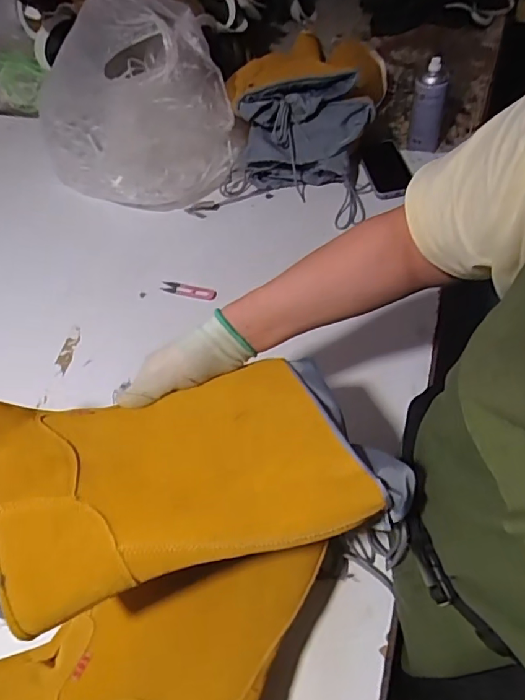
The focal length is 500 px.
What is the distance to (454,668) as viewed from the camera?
461 millimetres

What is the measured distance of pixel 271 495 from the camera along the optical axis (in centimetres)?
36.2

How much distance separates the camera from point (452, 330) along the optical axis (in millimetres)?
784

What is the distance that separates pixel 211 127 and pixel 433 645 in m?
0.88

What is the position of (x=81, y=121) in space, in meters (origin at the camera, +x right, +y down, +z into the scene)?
(-0.352, -0.443, 0.964)

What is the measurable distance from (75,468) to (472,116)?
114.3cm

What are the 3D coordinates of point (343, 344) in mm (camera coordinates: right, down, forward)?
(122, -8, 750)

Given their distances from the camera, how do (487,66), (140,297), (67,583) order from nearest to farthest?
(67,583) → (140,297) → (487,66)

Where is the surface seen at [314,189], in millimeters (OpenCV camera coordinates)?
(101, -310, 959)

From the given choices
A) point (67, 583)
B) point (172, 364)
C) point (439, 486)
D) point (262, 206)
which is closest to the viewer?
point (67, 583)

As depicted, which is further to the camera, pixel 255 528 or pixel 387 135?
pixel 387 135

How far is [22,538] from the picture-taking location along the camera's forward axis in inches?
13.23

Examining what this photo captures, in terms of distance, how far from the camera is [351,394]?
2.331 feet

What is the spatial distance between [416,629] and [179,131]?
0.85m

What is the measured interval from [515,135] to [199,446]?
31.8cm

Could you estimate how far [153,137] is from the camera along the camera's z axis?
867 mm

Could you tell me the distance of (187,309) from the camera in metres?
0.85

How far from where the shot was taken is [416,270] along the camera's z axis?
45.5 centimetres

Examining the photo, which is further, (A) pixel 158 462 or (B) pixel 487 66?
(B) pixel 487 66

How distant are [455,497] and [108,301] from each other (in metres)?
0.67

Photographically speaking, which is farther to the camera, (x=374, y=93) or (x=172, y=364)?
(x=374, y=93)

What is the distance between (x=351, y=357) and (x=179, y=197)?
0.46 metres

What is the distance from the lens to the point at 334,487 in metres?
0.36
